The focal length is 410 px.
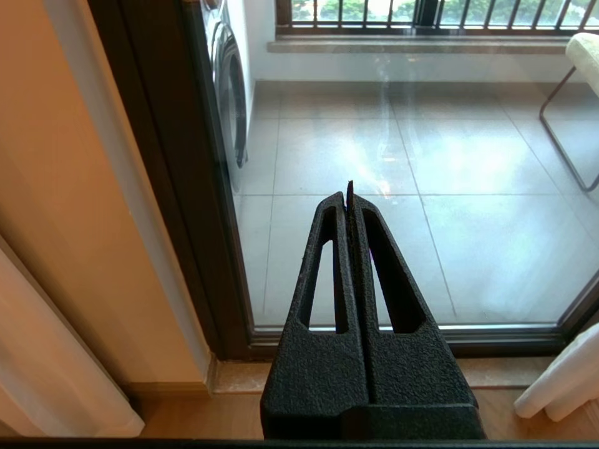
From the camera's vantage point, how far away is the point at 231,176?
74.0cm

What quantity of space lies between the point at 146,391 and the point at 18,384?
393 millimetres

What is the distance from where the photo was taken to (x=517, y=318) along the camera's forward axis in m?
1.143

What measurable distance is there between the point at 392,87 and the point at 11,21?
1.677 ft

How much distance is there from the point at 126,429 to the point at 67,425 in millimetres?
151

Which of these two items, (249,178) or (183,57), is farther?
(249,178)

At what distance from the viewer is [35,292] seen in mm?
629

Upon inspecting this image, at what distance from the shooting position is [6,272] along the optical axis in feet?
1.882

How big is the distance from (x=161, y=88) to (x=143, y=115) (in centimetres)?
4.9

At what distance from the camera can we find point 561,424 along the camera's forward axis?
1008 mm

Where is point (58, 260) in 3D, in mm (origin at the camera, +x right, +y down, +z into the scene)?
(-394, 60, 672)

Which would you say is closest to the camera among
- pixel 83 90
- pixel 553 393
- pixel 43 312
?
pixel 83 90

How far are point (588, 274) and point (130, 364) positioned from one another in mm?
1130

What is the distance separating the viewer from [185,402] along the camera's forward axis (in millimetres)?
1087

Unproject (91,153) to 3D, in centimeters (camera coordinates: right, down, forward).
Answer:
(-26.1, -8.9, 51.8)

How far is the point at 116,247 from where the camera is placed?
64.7 cm

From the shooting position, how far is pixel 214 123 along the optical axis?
0.623 m

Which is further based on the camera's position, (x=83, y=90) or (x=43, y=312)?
(x=43, y=312)

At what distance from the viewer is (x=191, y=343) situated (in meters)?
0.923

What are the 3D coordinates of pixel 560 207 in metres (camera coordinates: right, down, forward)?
(0.545, -0.034, 0.830)

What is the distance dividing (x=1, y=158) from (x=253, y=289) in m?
0.657

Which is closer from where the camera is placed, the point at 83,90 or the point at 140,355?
the point at 83,90

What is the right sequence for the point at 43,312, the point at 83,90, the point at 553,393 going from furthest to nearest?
the point at 553,393 > the point at 43,312 > the point at 83,90
